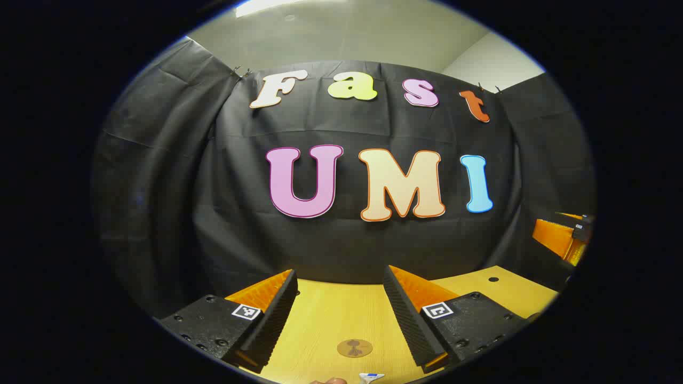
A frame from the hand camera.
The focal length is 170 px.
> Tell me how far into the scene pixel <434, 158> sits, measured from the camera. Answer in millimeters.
It's 624 millimeters away.
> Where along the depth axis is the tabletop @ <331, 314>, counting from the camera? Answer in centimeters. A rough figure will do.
Looks like 42 centimeters.
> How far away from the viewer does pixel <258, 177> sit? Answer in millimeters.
Pixel <258, 177> sits about 656 millimeters away.
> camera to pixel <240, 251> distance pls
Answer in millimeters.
Close to 631 millimeters.
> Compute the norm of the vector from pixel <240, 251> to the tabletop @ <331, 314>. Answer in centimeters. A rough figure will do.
~49 centimeters
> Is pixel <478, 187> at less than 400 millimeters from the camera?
nope
